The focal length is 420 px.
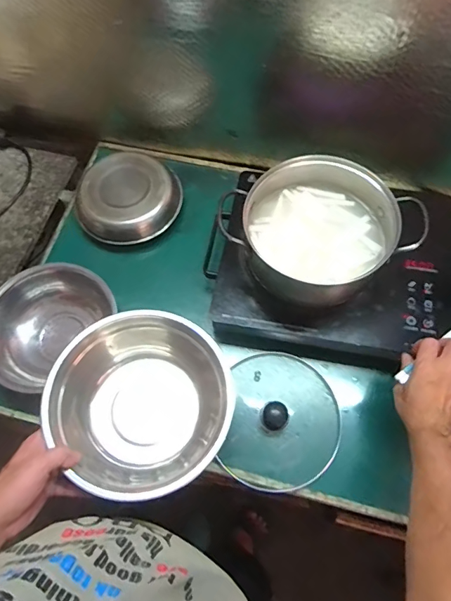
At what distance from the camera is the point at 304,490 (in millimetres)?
639

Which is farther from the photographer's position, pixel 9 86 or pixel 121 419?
pixel 9 86

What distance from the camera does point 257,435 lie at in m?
0.717

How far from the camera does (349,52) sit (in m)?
0.619

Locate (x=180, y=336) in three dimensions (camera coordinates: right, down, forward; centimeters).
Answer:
(-6.1, 4.9, 57.7)

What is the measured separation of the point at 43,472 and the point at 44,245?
0.530 meters

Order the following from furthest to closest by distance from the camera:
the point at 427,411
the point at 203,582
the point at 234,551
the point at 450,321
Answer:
the point at 234,551
the point at 450,321
the point at 427,411
the point at 203,582

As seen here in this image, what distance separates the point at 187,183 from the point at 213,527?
916 millimetres

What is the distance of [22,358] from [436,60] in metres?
0.782

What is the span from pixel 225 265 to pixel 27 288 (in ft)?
1.098

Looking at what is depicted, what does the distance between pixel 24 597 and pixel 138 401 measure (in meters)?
0.307

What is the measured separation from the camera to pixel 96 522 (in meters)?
0.446

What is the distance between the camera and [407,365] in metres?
0.599

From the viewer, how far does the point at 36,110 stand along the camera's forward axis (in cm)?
94.2

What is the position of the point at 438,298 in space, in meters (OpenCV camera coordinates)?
(0.347, -0.004, 0.688)

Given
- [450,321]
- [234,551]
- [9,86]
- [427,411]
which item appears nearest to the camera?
[427,411]

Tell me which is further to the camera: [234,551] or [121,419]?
[234,551]

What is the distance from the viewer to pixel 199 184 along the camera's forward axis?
0.863 meters

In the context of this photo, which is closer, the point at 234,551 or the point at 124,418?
the point at 124,418

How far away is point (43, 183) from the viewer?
900mm

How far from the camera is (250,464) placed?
0.705 m

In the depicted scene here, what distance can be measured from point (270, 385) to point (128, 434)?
0.255 meters

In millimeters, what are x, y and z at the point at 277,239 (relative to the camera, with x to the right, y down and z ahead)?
(84, -99, 681)
